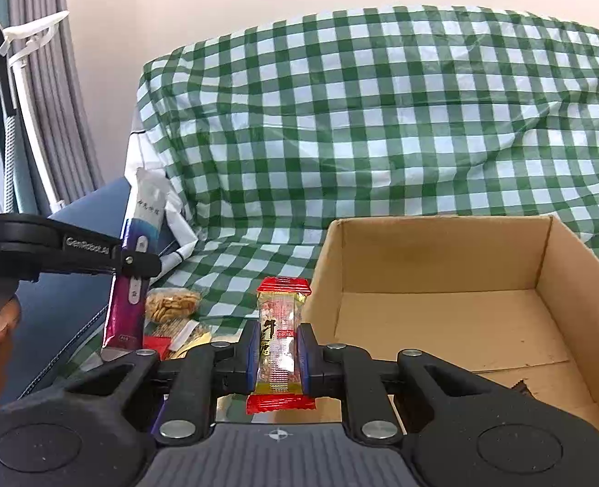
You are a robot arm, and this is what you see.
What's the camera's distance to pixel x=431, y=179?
It's 0.551 meters away.
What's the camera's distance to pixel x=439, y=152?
It's 0.546 meters away.
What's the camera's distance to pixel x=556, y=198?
It's 0.468 meters away.
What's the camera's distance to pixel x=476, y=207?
It's 0.531 meters away.
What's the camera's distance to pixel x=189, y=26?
It's 0.724 meters away.
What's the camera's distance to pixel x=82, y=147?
It's 0.895 meters away.
